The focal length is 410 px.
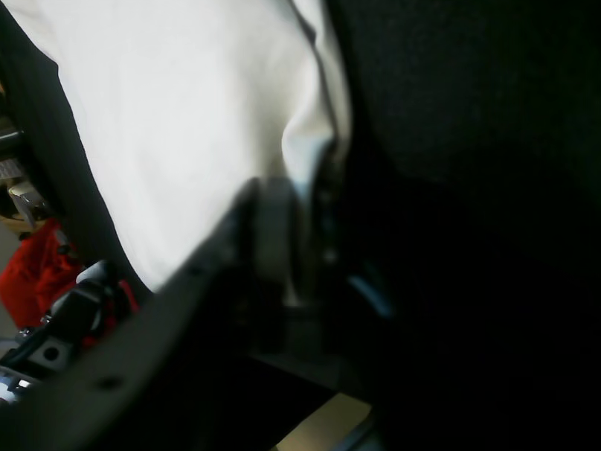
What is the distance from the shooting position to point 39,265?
1504 millimetres

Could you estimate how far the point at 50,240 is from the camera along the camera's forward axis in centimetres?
151.9

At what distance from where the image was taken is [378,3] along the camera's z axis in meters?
0.09

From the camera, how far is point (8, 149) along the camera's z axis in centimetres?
82.4

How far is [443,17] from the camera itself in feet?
0.25

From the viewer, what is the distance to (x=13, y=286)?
148.7 centimetres

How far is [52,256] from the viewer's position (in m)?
1.50
